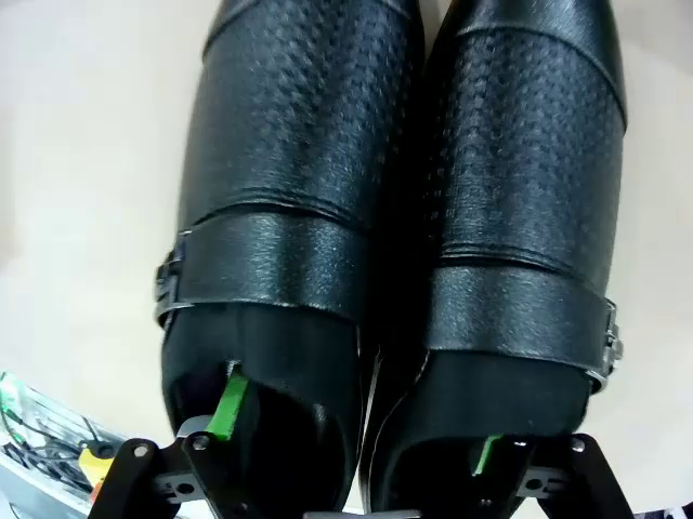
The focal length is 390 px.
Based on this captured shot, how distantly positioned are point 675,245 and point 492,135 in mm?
140

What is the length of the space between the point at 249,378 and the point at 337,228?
4.4 centimetres

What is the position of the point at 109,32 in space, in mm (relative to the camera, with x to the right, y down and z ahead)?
(-120, -118, 146)

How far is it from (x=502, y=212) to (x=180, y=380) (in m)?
0.100

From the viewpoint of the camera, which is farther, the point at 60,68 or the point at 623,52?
the point at 60,68

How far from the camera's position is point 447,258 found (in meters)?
0.094

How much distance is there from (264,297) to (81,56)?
179 mm

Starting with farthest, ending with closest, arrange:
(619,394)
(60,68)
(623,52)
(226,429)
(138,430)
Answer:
(138,430)
(619,394)
(60,68)
(623,52)
(226,429)

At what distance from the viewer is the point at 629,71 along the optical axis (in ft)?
0.415

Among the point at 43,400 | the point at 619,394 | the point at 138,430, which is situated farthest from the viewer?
the point at 43,400

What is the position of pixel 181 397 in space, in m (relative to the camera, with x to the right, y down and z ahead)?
(-0.049, 0.039, 0.105)

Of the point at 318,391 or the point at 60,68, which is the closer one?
the point at 318,391

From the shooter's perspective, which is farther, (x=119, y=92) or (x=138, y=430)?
(x=138, y=430)

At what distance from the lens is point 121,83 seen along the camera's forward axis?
0.155m

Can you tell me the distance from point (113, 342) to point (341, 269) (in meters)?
0.192

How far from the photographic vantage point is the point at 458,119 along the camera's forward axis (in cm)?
10.5

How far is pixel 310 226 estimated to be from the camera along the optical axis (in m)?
0.095

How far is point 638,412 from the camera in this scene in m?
0.190

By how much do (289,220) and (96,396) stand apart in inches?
9.66

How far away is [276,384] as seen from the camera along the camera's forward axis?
0.095 meters

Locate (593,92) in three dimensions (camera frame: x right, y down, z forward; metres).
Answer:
(0.077, -0.055, 0.097)

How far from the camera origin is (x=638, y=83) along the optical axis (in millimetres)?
127

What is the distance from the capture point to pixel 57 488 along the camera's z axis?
1.639 ft
